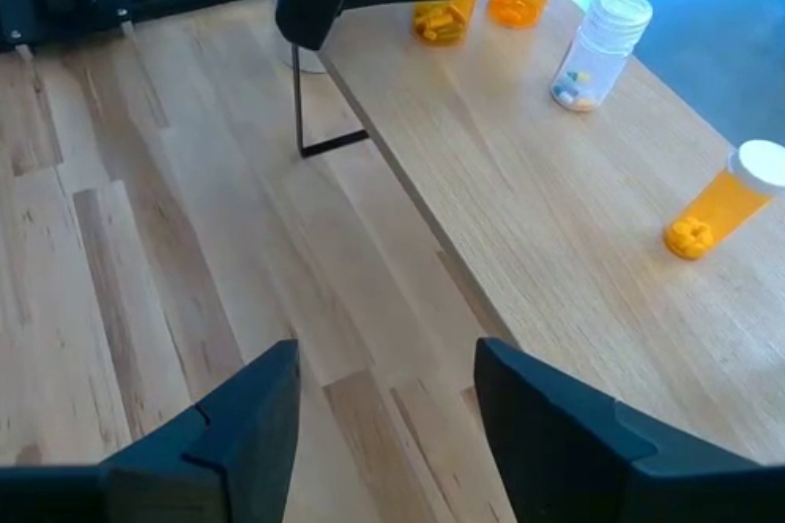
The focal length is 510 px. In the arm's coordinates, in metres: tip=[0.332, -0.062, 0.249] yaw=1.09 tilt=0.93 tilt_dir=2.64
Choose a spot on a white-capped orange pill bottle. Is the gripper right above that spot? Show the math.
White-capped orange pill bottle: at (758, 177)
Going straight down, the gripper lands at: (351, 520)
Gap right in the picture ~ 0.164 m
Gap up in the picture ~ 0.105 m
Picture right, in the arm's axes = (cos(yaw), sin(yaw)) = (cos(1.09), sin(1.09)) = (0.462, 0.887)
Picture up, in the arm's axes = (-sin(yaw), cos(yaw)) = (-0.887, 0.462)
Move = gap right * picture right + gap up * picture up = 0.164 * (0.462, 0.887) + 0.105 * (-0.887, 0.462) = (-0.017, 0.194) m
Goal = tip + move = (0.332, -0.062) + (-0.017, 0.194) = (0.315, 0.132) m
Distance to move = sqrt((-0.017)**2 + 0.194**2) = 0.195 m
Lined up (within 0.02 m)? 0.195 >= 0.02, so no
